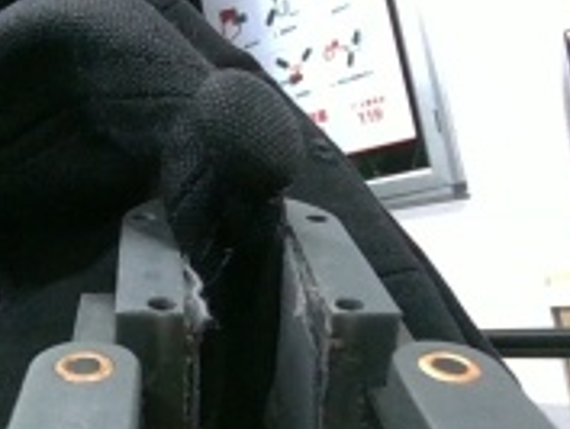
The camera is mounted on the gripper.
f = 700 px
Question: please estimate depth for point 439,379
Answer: 0.073m from the camera.

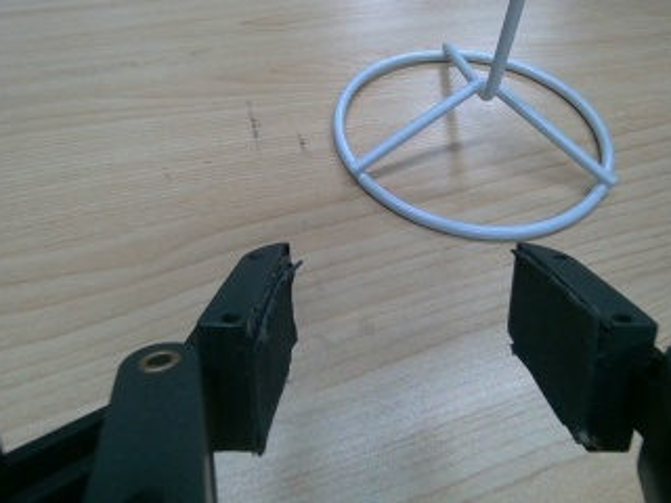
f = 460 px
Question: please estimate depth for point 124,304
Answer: 0.165m from the camera.

